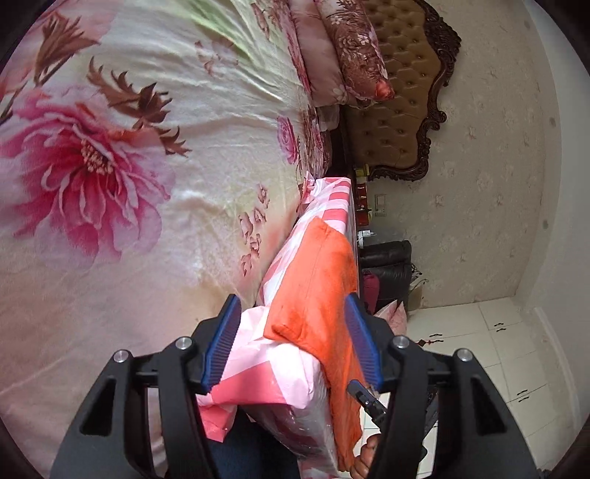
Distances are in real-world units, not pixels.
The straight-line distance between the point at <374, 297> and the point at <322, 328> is 136.9 cm.
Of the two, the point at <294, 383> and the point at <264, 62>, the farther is the point at <264, 62>.
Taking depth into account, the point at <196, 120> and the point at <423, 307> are 240.3 cm apart.
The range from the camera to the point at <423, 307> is 197.9 cm.
